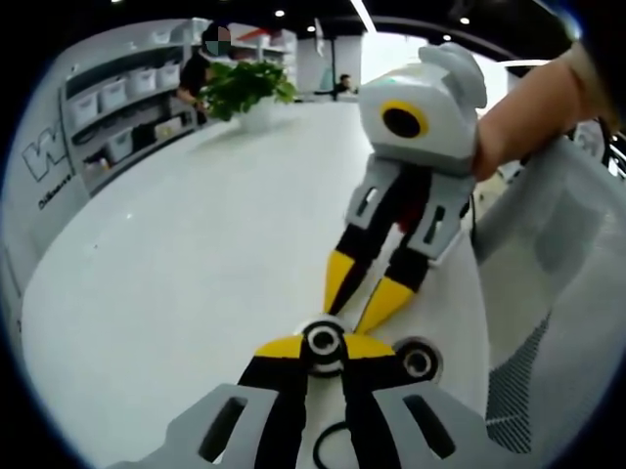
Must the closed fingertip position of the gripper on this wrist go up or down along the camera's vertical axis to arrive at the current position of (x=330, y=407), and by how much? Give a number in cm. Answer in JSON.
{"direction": "down", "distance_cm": 4.8}

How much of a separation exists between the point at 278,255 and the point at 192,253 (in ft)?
0.35

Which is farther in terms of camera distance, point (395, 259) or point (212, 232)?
point (212, 232)

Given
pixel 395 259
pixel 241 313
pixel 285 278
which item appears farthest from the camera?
pixel 285 278

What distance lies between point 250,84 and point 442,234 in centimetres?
69.9

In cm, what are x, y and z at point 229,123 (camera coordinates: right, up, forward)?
(-51.5, 66.4, 96.3)

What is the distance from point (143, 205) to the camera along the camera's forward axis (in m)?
0.32

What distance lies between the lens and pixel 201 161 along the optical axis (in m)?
0.46

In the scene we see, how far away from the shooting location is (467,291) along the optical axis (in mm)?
160

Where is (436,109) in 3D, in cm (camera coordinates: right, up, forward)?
(5.9, 6.6, 7.8)

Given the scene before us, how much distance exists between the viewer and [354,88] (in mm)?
3637

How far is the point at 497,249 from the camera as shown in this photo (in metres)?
0.19

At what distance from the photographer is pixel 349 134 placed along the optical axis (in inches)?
22.13

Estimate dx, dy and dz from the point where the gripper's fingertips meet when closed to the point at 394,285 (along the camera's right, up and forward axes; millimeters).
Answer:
(41, 31, 4)

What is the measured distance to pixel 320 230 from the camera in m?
0.23

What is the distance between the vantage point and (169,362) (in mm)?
116

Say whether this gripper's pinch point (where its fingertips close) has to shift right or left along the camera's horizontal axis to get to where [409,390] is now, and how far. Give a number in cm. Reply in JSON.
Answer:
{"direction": "right", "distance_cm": 2.9}

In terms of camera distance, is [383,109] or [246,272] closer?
[383,109]

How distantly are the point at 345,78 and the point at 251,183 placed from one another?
4520 millimetres

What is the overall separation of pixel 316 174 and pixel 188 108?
2694 millimetres

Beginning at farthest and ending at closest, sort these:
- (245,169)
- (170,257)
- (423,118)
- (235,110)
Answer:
(235,110), (245,169), (170,257), (423,118)

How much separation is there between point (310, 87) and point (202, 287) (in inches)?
202.70

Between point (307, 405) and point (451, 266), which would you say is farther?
point (451, 266)

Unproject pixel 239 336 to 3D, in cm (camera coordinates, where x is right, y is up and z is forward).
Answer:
(-6.3, -7.4, 14.0)

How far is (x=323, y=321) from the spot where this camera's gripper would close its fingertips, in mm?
17

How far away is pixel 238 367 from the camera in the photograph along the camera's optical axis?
121mm

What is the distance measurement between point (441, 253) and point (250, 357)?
0.477ft
